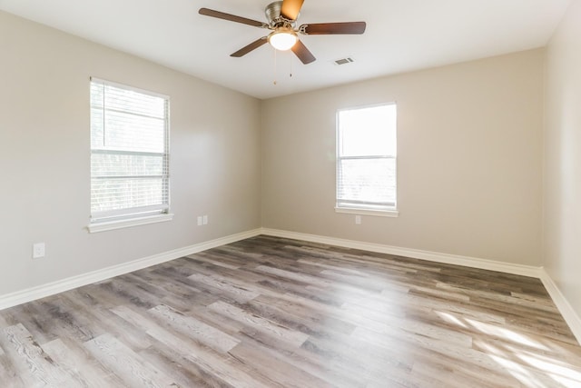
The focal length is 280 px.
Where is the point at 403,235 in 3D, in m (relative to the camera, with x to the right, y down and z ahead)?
(1.62, 0.60, 4.00)

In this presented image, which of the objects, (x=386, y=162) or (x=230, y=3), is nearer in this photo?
(x=230, y=3)

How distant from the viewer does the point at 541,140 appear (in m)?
3.12

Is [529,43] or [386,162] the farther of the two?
[386,162]

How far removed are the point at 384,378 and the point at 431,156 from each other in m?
2.97

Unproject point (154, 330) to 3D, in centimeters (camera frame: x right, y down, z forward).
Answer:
(-102, 102, 210)

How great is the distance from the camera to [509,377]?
1.61 m

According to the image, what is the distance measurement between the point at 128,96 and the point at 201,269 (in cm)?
225

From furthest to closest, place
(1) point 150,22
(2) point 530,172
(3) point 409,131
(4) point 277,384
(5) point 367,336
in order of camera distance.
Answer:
(3) point 409,131, (2) point 530,172, (1) point 150,22, (5) point 367,336, (4) point 277,384

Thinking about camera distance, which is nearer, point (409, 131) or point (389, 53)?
point (389, 53)

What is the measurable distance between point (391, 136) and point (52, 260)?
14.1 feet

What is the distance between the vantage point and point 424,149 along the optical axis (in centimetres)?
380

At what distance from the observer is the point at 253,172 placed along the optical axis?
5293 millimetres

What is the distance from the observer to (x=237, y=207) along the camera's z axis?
16.2 ft

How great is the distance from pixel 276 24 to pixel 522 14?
219 cm

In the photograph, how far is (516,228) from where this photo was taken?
10.8ft

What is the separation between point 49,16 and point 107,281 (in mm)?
2621

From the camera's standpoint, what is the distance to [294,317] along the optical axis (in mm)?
2299

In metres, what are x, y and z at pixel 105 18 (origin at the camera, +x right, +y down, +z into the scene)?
(-1.70, -1.61, 2.58)

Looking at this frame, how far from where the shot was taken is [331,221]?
464 centimetres

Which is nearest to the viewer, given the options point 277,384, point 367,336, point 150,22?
point 277,384

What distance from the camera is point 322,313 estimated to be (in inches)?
92.9

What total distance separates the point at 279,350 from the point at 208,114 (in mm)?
3546
